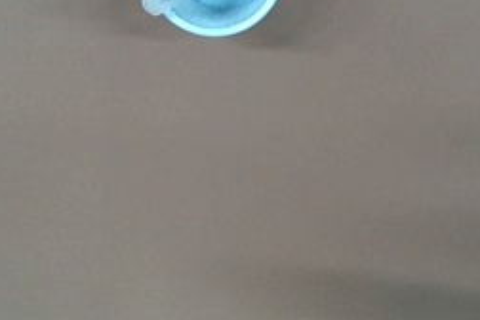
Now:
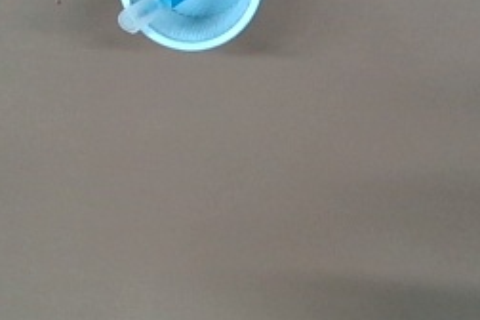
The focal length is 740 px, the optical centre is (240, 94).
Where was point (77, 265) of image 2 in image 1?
[90, 250]
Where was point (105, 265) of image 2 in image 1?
[118, 251]
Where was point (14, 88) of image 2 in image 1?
[38, 71]
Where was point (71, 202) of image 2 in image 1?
[88, 187]
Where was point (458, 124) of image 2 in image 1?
[473, 126]
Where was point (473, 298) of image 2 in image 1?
out of view
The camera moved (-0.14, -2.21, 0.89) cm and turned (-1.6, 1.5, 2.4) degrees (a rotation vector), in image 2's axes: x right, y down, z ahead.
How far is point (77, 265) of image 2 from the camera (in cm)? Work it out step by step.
Same point in image 1: (90, 250)
Lens distortion: small
Without the rotation = (90, 250) rotated by (1.6, -1.5, -2.4) degrees = (77, 236)
Disparity in y = 236 − 265 = -29 px
Pixels from centre = 236 − 94 = 142 px
Depth = (focal length × move down − pixels from centre × move ahead) / disparity = (740 × (-2.21) − 142 × 0.89) / (-29) = (-1635.4 − 126.38) / (-29) = -1761.78 / (-29) = 60.8 cm
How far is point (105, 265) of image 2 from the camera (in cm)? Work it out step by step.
Same point in image 1: (118, 251)
Lens distortion: small
Without the rotation = (118, 251) rotated by (1.6, -1.5, -2.4) degrees = (105, 236)
Disparity in y = 236 − 265 = -29 px
Pixels from centre = 236 − 94 = 142 px
Depth = (focal length × move down − pixels from centre × move ahead) / disparity = (740 × (-2.21) − 142 × 0.89) / (-29) = (-1635.4 − 126.38) / (-29) = -1761.78 / (-29) = 60.8 cm
